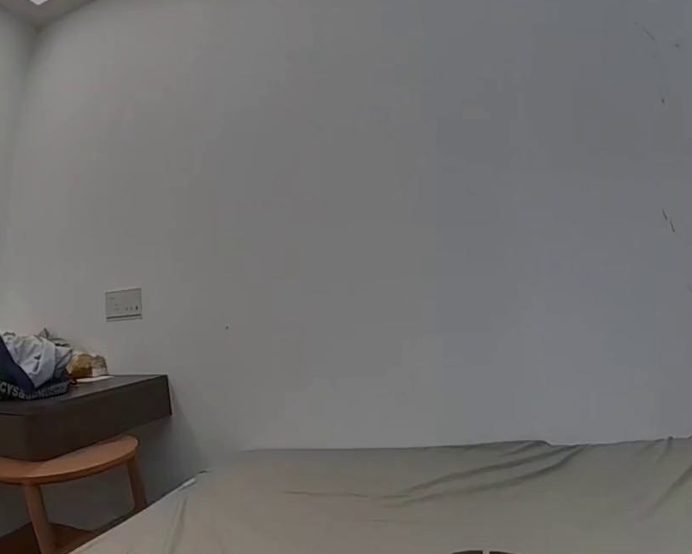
farther from camera: point 109,490 or point 155,482?
A: point 155,482
B: point 109,490
Answer: A
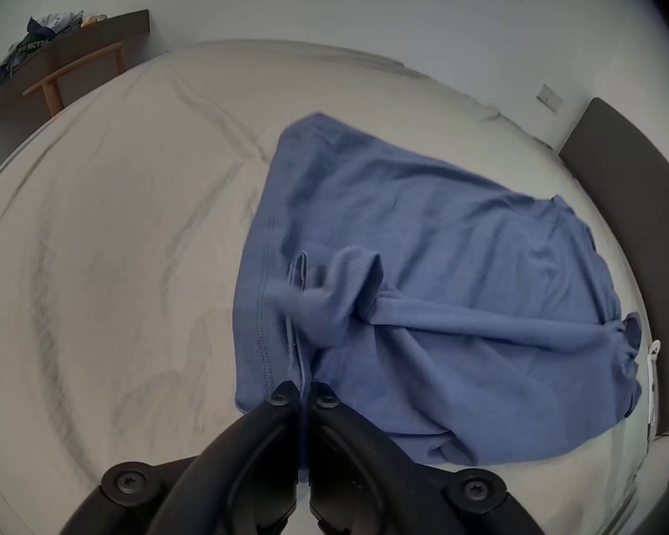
farther from camera: point 475,239 or point 250,403?
A: point 475,239
B: point 250,403
Answer: A
